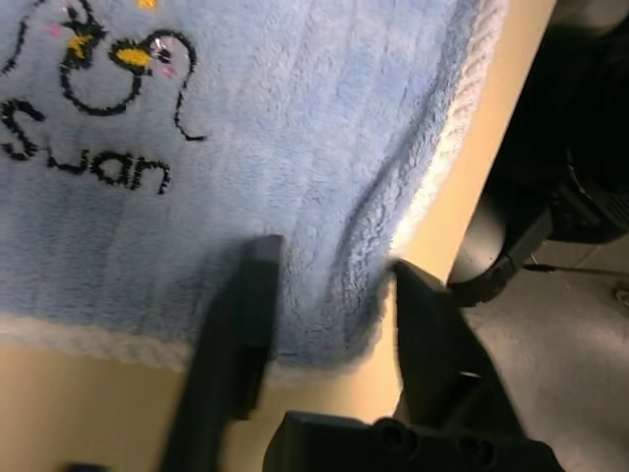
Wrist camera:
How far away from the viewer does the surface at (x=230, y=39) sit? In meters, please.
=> 0.112 m.
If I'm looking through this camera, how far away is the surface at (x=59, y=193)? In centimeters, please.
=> 9.6 cm.
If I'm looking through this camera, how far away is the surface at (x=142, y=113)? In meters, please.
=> 0.106 m.
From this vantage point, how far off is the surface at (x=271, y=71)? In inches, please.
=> 4.3 in.
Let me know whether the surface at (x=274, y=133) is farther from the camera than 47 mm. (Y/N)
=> Y.
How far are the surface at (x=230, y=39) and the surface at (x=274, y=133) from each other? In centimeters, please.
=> 3.1 cm.
